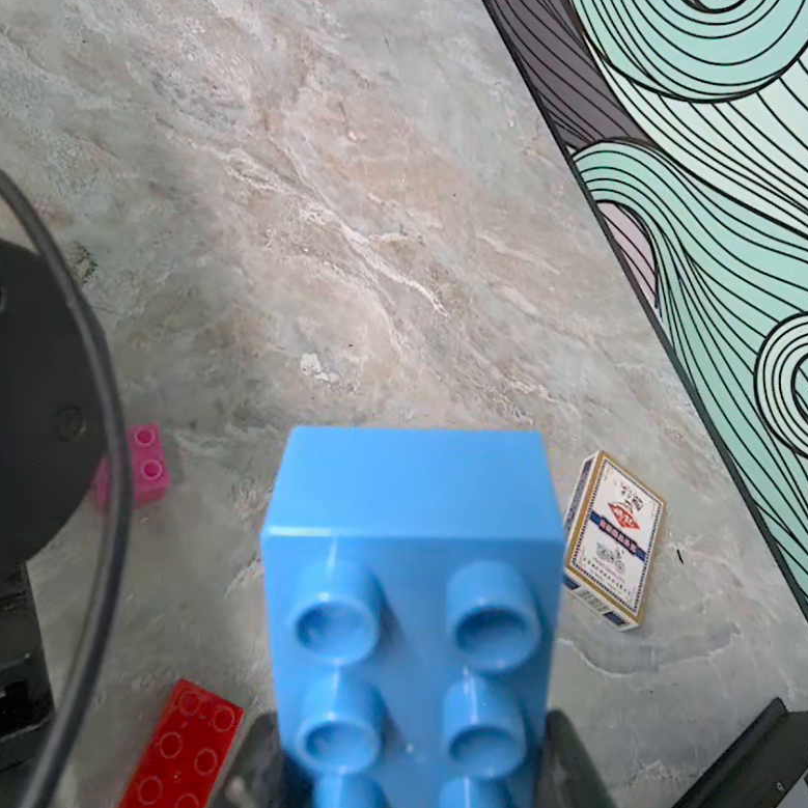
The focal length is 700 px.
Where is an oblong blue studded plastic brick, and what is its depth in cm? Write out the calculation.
Position in the image: (488, 598)
Edge pixels: (474, 561), (507, 669)
Apparent size = sqrt((507 - 474)**2 + (669 - 561)**2) = 113 px
Actual size ~ 1.2 cm
Distance = focal length * actual size / apparent size = 700 * 1.2 / 113 = 7.4 cm
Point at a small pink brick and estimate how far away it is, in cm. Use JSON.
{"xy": [156, 473], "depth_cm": 33.7}
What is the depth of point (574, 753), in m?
0.077
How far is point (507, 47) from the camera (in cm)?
69.2
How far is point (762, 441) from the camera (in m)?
0.569
